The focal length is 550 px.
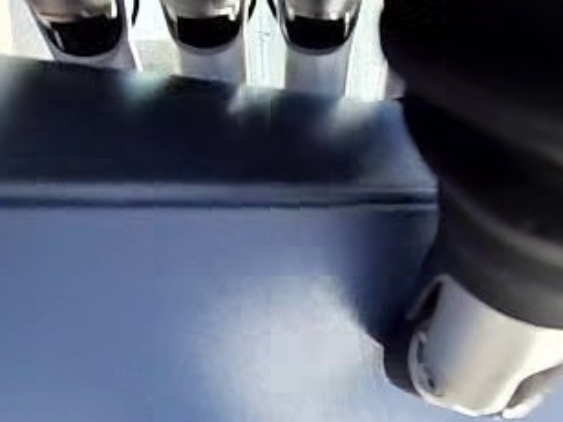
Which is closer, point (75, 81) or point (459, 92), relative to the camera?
point (459, 92)

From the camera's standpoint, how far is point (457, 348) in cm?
8.1

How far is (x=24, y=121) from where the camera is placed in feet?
0.246

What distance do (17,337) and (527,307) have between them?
0.213ft

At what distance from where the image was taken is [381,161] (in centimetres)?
9.3

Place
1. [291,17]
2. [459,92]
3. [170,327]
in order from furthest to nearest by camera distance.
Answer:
[291,17], [170,327], [459,92]

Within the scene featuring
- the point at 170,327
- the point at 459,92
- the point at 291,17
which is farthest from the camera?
the point at 291,17

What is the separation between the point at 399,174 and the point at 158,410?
0.178ft

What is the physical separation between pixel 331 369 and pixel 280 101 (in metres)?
0.050

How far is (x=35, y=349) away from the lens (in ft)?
0.238

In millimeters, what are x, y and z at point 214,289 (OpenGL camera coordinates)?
(-9, -11, -76)

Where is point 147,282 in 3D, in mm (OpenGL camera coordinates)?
(-17, -9, -72)

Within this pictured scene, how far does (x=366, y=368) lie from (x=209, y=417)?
3.0cm

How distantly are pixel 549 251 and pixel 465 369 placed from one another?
30 millimetres

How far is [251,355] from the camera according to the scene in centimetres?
8.7

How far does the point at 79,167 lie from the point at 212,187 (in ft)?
0.054

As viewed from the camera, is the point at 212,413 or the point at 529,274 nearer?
the point at 529,274

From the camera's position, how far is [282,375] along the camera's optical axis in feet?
0.304

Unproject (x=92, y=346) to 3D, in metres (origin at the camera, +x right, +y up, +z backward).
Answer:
(-0.026, -0.018, -0.075)

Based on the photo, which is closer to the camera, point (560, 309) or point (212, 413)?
point (560, 309)

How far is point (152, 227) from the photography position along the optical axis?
0.070 meters

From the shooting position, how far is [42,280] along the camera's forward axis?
2.67 inches

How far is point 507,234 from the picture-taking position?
0.061m
